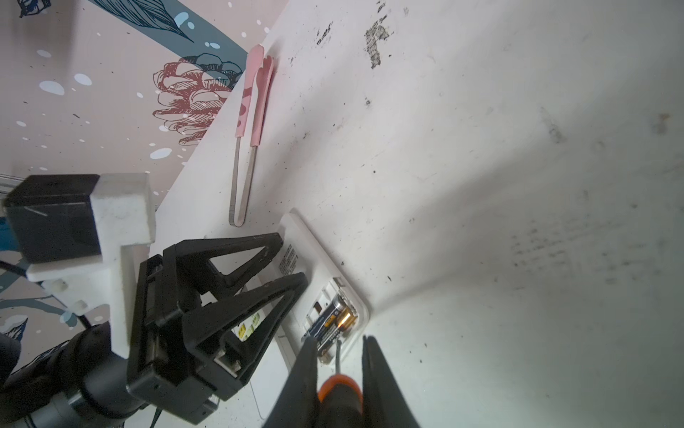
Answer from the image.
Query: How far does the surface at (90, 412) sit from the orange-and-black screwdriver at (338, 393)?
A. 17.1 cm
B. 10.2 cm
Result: A.
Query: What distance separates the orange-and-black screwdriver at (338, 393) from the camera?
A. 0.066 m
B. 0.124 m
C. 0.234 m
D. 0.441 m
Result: A.
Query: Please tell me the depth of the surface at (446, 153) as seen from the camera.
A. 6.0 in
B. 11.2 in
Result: A.
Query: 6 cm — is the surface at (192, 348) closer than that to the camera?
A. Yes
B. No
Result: B.
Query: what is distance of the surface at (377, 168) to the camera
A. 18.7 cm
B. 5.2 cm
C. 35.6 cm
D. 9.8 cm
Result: A.
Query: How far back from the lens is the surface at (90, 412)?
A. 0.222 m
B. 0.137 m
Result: B.
